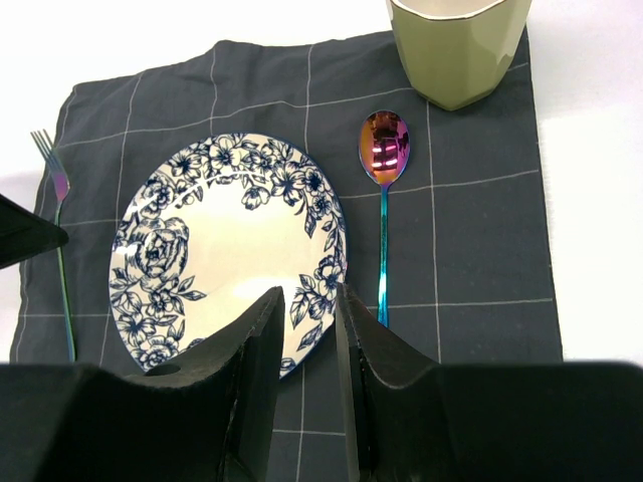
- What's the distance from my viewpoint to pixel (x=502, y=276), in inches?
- 10.4 in
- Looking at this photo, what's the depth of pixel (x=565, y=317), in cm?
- 25.1 cm
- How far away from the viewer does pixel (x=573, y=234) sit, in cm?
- 26.0 cm
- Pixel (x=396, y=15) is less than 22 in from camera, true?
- yes
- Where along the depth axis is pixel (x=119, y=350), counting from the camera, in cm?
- 34.7 cm
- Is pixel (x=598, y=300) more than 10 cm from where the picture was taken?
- yes
